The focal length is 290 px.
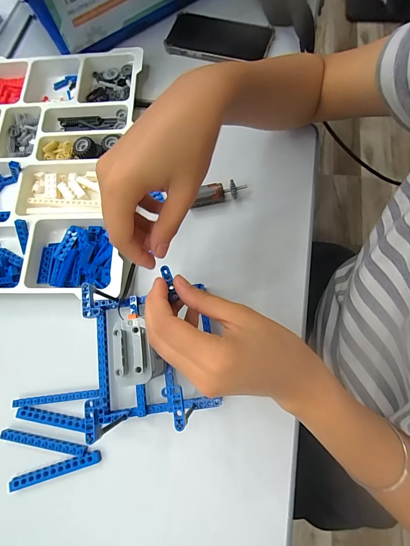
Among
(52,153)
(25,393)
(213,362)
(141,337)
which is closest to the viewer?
(213,362)

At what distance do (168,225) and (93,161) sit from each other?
221 millimetres

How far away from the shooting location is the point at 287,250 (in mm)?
357

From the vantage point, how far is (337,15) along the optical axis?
1294 millimetres

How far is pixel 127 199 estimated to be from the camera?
0.190m

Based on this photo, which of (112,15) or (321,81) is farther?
(112,15)

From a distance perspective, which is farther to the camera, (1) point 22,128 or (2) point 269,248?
(1) point 22,128

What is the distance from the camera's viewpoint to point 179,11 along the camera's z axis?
457 millimetres

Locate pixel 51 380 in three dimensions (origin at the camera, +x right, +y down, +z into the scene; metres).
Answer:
(-0.179, 0.124, 0.339)

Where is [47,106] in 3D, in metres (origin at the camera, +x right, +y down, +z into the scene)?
(-0.224, -0.238, 0.396)

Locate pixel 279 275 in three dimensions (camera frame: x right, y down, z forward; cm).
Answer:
(9.3, 0.2, 35.7)

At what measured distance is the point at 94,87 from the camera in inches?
16.66

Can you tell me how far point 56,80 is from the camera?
1.475 feet

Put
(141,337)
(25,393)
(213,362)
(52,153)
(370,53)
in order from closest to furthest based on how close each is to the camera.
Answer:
(213,362) < (141,337) < (370,53) < (25,393) < (52,153)

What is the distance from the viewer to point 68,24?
388mm

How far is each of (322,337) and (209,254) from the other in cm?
22.3

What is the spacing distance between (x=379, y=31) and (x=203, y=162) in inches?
64.32

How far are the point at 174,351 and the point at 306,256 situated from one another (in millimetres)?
227

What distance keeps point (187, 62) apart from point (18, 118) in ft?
0.907

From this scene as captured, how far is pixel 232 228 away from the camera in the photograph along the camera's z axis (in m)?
0.365

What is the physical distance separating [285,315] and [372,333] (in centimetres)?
9.5

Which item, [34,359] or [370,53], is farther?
[34,359]

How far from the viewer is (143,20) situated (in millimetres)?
439
